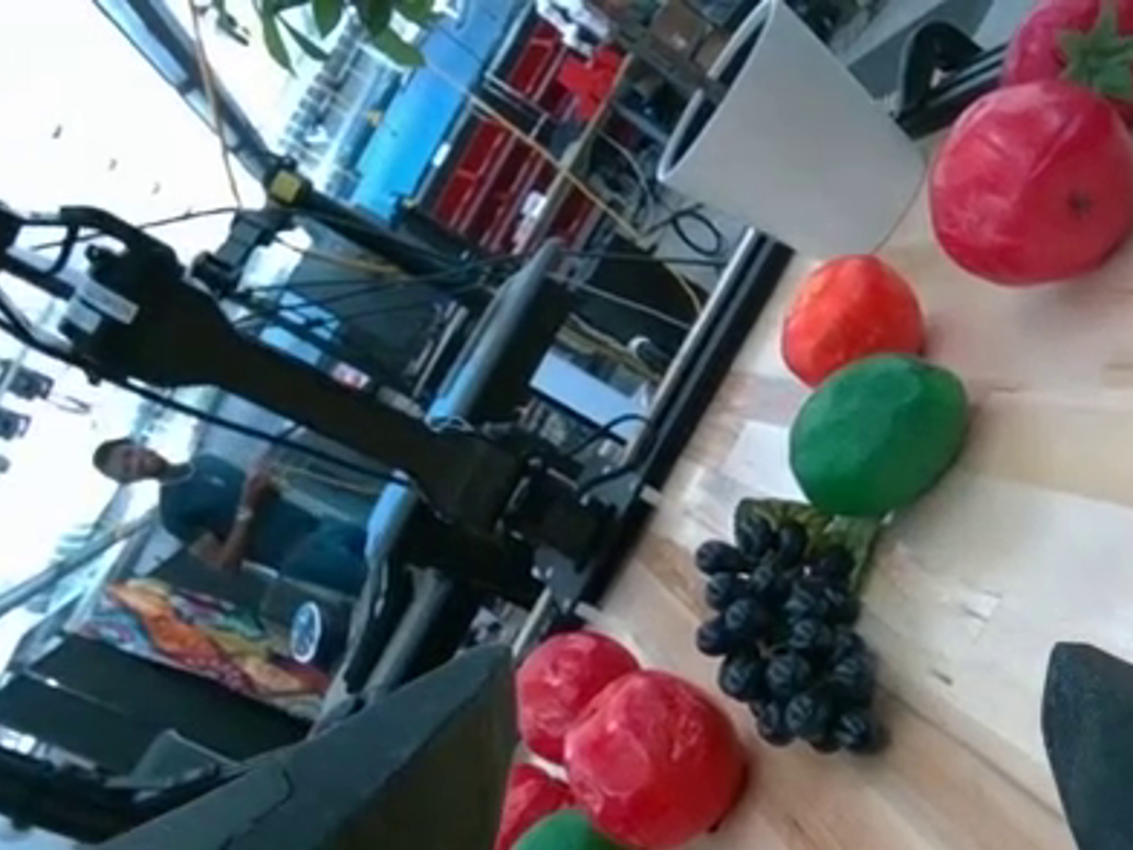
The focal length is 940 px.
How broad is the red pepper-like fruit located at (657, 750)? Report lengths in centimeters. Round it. 8 centimeters
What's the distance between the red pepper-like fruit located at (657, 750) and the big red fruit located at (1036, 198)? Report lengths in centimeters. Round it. 28 centimeters
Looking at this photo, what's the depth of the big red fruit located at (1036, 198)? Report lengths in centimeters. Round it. 36 centimeters
